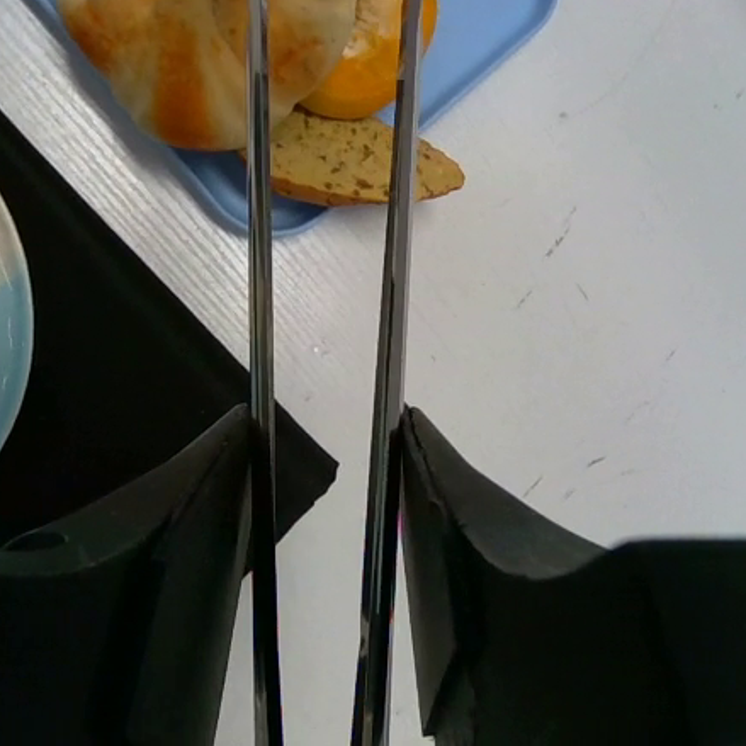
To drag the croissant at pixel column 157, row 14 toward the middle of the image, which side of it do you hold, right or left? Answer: Right.
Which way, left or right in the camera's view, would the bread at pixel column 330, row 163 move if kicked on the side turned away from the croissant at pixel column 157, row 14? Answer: Left.
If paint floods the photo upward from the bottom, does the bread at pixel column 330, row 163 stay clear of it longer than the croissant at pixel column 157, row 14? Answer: No.
